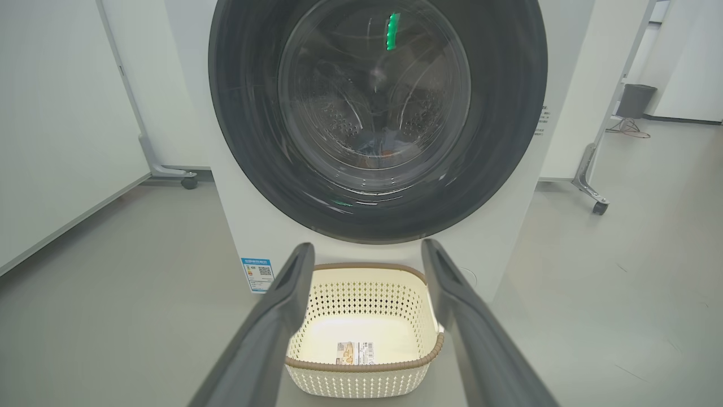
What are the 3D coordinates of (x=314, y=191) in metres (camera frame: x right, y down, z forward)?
(-0.082, -0.043, 0.477)

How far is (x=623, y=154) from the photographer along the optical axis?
71.31 inches

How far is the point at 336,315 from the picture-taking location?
0.619 m

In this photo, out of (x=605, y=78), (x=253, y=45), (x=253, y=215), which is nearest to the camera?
(x=253, y=45)

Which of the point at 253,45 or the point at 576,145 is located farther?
the point at 576,145

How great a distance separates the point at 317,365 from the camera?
0.392 meters

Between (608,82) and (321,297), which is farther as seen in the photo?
(608,82)

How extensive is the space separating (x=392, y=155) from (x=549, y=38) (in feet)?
0.905

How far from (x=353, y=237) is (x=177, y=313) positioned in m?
0.411

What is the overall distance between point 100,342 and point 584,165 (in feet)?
5.372

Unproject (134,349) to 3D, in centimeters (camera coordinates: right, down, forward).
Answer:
(-42.3, 24.5, 49.3)

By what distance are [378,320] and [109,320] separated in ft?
1.786

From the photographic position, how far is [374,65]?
0.423 metres

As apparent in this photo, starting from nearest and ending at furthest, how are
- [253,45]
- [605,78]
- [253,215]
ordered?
[253,45]
[253,215]
[605,78]

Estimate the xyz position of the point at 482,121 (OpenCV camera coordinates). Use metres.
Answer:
(0.178, -0.141, 0.408)

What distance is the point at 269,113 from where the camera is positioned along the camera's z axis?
16.92 inches

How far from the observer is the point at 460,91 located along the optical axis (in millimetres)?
407

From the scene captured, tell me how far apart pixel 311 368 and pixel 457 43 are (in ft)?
1.635

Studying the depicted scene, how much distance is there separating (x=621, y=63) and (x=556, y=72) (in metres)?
0.870

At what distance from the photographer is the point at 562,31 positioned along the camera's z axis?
0.364 metres

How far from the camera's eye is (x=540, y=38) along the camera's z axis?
0.323 metres

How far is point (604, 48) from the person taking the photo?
0.902 metres
